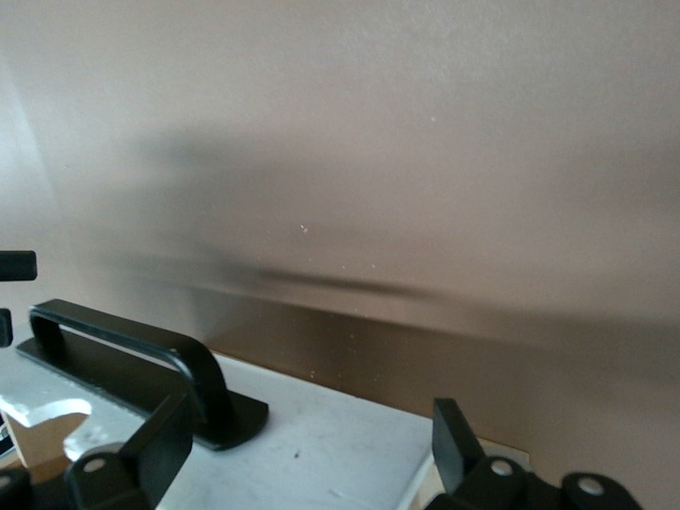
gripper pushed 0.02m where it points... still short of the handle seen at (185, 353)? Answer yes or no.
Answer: no
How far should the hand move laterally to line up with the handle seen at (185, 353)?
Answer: 5.4cm to the left
